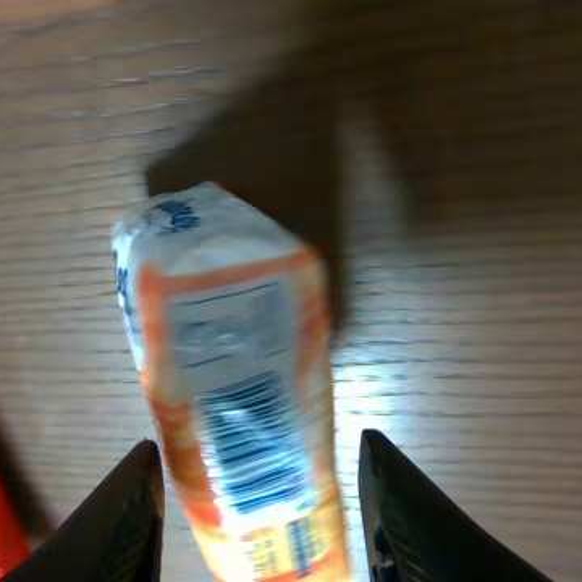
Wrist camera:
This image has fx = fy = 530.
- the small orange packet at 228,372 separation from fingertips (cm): 2.4
